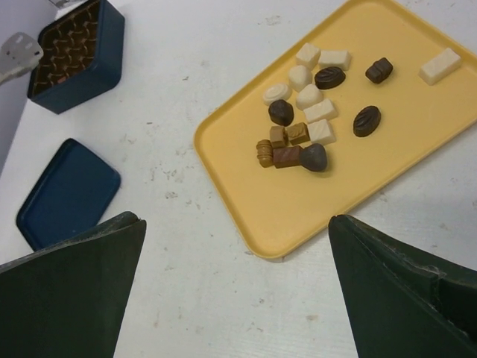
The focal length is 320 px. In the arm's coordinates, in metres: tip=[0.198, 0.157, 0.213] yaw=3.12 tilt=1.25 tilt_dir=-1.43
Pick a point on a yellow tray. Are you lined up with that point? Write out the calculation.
Yellow tray: pixel (282, 201)
Going straight down, the gripper lands at: (329, 259)
Gap right in the picture ≈ -0.048 m
Gap up in the picture ≈ 0.066 m
Picture right, in the arm's axes = (cos(yaw), sin(yaw)) = (cos(3.12), sin(3.12)) = (-1.000, 0.022)
Picture up, in the arm's axes = (-sin(yaw), cos(yaw)) = (-0.022, -1.000)
Move = gap right · picture right + gap up · picture up = -0.048 · (-1.000, 0.022) + 0.066 · (-0.022, -1.000) = (0.047, -0.067) m
Target = tip + move = (0.198, 0.157) + (0.047, -0.067) = (0.245, 0.090) m
Length of the move = √(0.047² + (-0.067)²) = 0.082 m
Lined up (within 0.02 m)? 0.082 ≥ 0.02, so no
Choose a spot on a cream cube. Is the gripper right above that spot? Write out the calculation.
Cream cube: pixel (319, 128)
Going straight down, the gripper lands at: (329, 259)
Gap right in the picture ≈ 0.004 m
Gap up in the picture ≈ 0.142 m
Picture right, in the arm's axes = (cos(yaw), sin(yaw)) = (cos(3.12), sin(3.12)) = (-1.000, 0.022)
Picture up, in the arm's axes = (-sin(yaw), cos(yaw)) = (-0.022, -1.000)
Move = gap right · picture right + gap up · picture up = 0.004 · (-1.000, 0.022) + 0.142 · (-0.022, -1.000) = (-0.007, -0.142) m
Target = tip + move = (0.198, 0.157) + (-0.007, -0.142) = (0.191, 0.015) m
Length of the move = √((-0.007)² + (-0.142)²) = 0.142 m
Lined up (within 0.02 m)? 0.142 ≥ 0.02, so no
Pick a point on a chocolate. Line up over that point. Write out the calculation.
Chocolate: pixel (367, 118)
Going straight down, the gripper lands at: (329, 259)
Gap right in the picture ≈ 0.056 m
Gap up in the picture ≈ 0.142 m
Picture right, in the arm's axes = (cos(yaw), sin(yaw)) = (cos(3.12), sin(3.12)) = (-1.000, 0.022)
Picture up, in the arm's axes = (-sin(yaw), cos(yaw)) = (-0.022, -1.000)
Move = gap right · picture right + gap up · picture up = 0.056 · (-1.000, 0.022) + 0.142 · (-0.022, -1.000) = (-0.059, -0.141) m
Target = tip + move = (0.198, 0.157) + (-0.059, -0.141) = (0.139, 0.016) m
Length of the move = √((-0.059)² + (-0.141)²) = 0.153 m
Lined up already (within 0.02 m)? 0.153 ≥ 0.02, so no
